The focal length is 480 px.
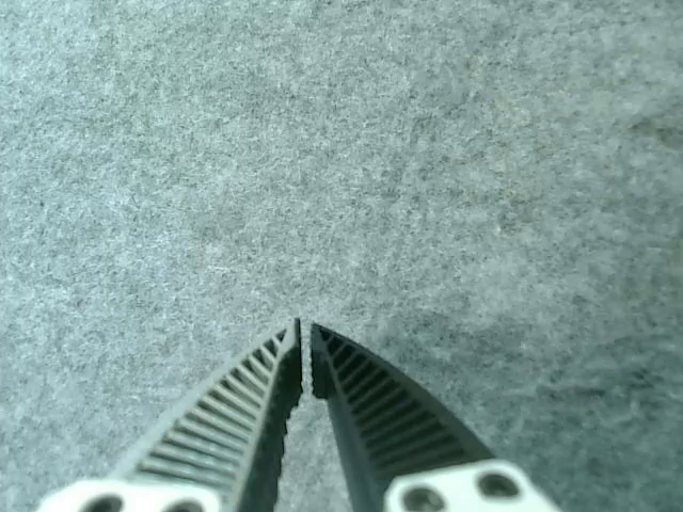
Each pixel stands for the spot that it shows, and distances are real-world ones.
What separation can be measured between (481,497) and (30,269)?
0.195m

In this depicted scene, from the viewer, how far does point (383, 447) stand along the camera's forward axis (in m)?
0.087

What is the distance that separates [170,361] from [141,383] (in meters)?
0.013

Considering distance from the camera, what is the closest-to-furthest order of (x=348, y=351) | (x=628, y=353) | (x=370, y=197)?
1. (x=348, y=351)
2. (x=628, y=353)
3. (x=370, y=197)

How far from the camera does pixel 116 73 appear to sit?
0.214 meters

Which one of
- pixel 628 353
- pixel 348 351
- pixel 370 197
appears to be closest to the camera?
pixel 348 351

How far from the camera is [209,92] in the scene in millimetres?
200

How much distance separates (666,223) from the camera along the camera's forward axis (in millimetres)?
150

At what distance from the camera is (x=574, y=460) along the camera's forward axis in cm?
13.9

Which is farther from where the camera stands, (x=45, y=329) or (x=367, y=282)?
(x=45, y=329)

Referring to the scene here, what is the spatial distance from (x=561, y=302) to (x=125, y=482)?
0.424 feet

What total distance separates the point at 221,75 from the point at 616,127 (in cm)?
15.0

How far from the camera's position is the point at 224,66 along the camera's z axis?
20.1cm

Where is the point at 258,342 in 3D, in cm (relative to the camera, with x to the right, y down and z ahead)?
(-2.1, 2.1, 12.1)

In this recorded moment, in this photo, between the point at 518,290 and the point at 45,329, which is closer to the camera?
the point at 518,290

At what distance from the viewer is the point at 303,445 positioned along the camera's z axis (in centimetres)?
15.6

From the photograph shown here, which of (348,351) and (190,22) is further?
(190,22)

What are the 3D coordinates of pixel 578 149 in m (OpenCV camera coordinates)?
(0.079, -0.036, 0.161)

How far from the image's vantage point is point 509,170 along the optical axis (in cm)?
16.5

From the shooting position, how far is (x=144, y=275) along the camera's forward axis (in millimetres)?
184

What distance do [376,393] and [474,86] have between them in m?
0.122

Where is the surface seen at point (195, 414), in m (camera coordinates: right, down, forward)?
(-0.028, 0.031, 0.095)

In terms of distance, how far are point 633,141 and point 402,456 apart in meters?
0.134
